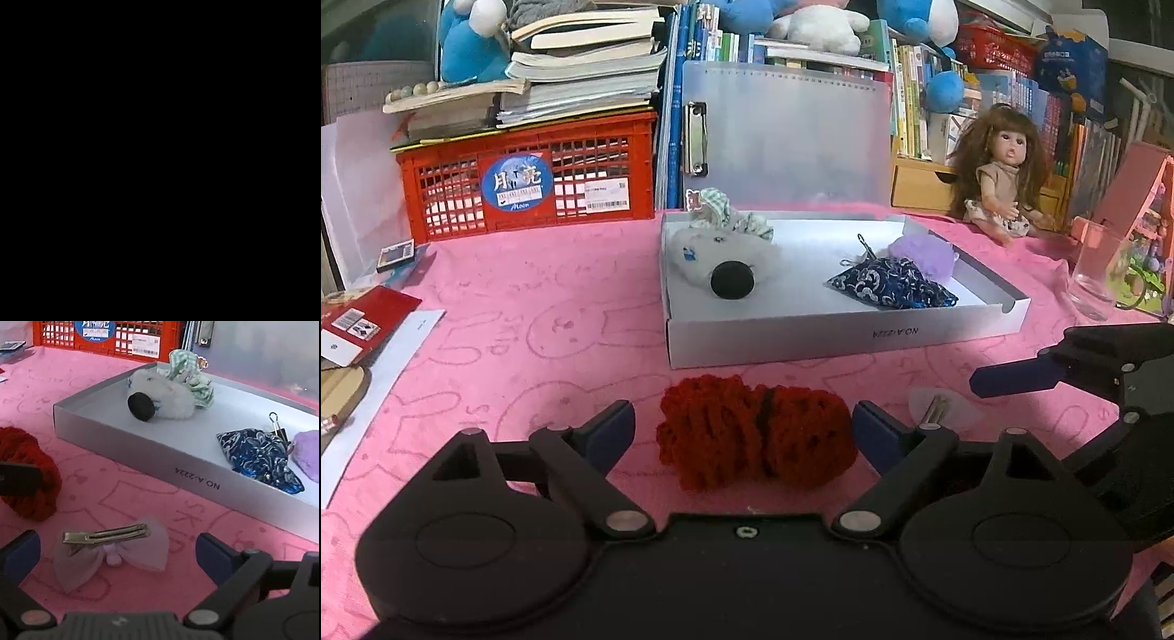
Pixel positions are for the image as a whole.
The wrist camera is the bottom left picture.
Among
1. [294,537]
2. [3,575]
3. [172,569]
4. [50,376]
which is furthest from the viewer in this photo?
[50,376]

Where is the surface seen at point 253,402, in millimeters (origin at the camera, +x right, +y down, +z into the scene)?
(135, -108, 381)

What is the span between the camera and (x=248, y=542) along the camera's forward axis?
0.199m

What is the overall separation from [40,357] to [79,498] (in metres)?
0.450

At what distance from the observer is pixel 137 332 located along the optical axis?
519 millimetres

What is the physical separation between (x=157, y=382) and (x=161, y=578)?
23.1 cm

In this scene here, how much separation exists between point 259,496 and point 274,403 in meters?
0.222

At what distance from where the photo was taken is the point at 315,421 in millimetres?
356

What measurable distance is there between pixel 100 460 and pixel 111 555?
0.365ft

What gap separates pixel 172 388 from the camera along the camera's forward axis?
320 mm

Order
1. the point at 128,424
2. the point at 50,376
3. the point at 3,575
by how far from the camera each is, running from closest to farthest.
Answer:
the point at 3,575, the point at 128,424, the point at 50,376

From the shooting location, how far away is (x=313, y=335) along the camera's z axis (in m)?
0.404

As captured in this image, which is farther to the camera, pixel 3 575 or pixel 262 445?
pixel 262 445

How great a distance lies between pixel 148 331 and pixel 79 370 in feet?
0.529

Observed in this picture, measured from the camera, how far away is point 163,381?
0.325 metres

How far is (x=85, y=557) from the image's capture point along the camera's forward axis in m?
0.164

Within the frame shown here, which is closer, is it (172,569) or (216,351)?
(172,569)

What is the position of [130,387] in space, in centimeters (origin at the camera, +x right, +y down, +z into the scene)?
(-3.3, -11.2, 32.9)

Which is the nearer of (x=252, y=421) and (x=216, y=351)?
(x=252, y=421)

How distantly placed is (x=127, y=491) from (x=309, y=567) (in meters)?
0.166

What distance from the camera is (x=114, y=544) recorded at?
0.170 meters

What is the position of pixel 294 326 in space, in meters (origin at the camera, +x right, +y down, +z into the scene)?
(0.246, -0.262, 0.411)

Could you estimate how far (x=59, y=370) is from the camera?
1.497ft
